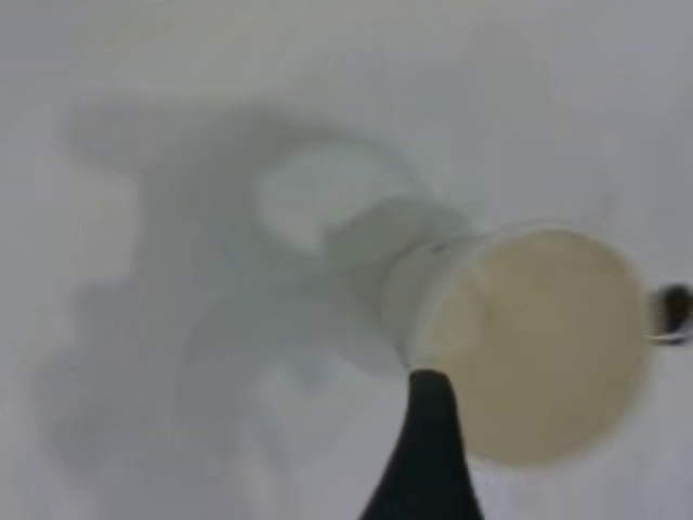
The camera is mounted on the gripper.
Prompt: Which has more distance from the camera: the surface at column 170, row 464 or the surface at column 425, row 373?
Response: surface at column 170, row 464

Prompt: Tell me the distance from the viewpoint to the surface at column 105, row 26. (Unit: m)
Response: 0.30

Prompt: What's the distance from my viewpoint to the surface at column 60, row 247? (Unit: m)
Response: 0.30

Prompt: Work out how far the surface at column 225, row 79 is from the camera's viewpoint. (Unit: m)
Response: 0.31

Prompt: How far is it from the surface at column 428, row 234 over to the surface at column 540, row 159? (Unit: m)
Response: 0.07

Prompt: Please estimate how far the surface at column 170, row 464 lies from the surface at column 105, row 26. (Unit: m)
Response: 0.21

